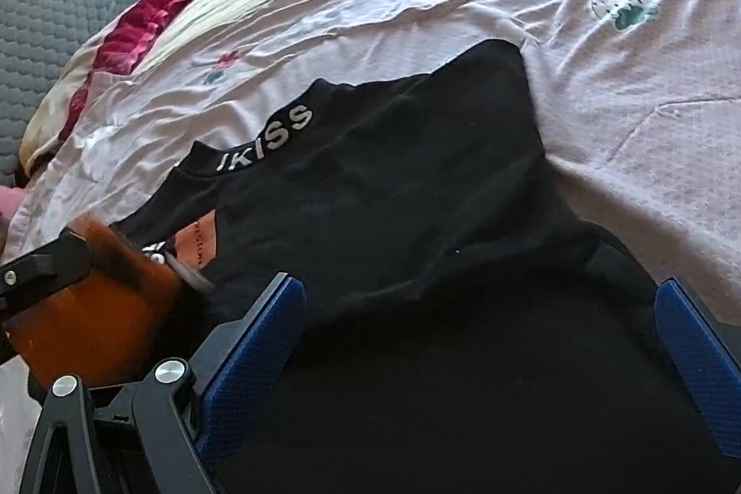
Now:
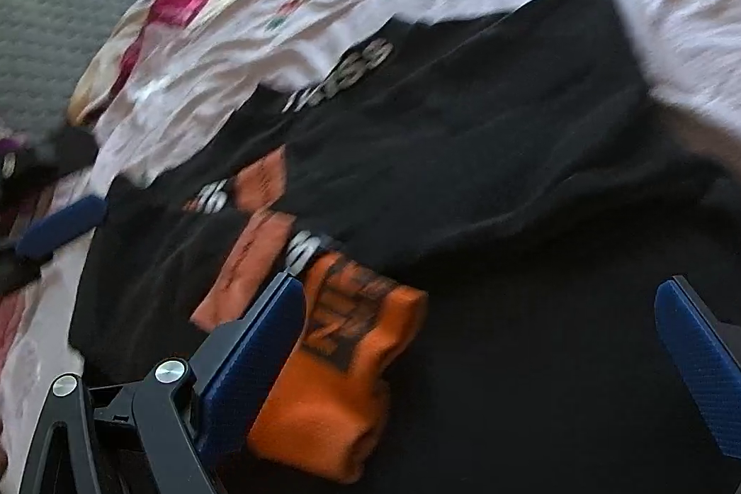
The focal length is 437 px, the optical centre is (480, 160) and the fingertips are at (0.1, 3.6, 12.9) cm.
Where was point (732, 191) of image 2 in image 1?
[614, 258]
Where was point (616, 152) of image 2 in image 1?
[510, 221]
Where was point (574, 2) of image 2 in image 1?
[484, 65]
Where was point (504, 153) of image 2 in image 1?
[410, 220]
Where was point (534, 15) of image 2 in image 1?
[446, 80]
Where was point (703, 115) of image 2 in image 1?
[594, 180]
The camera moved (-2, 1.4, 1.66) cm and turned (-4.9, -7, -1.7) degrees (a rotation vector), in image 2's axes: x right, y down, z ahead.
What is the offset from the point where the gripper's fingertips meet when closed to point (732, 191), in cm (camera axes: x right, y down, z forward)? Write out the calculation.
Match in image 1: (614, 258)
Lens distortion: too large to triangulate
Depth by eye ≈ 13.7 cm
Right of the camera ≈ 9.0 cm
Down from the camera ≈ 1.1 cm
Offset = (right, down, depth) - fingertips = (9.0, 1.1, 13.7) - (0.1, 3.6, 12.9) = (8.9, -2.5, 0.8) cm
Would closing now pinch that exact spot? no
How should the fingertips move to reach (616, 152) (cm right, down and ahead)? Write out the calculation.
Match in image 1: (510, 221)
Lens distortion: too large to triangulate
Depth by eye ≈ 16.7 cm
Right of the camera ≈ 5.4 cm
Down from the camera ≈ -0.3 cm
Offset = (right, down, depth) - fingertips = (5.4, -0.3, 16.7) - (0.1, 3.6, 12.9) = (5.3, -3.9, 3.8) cm
Would closing now pinch that exact spot? no
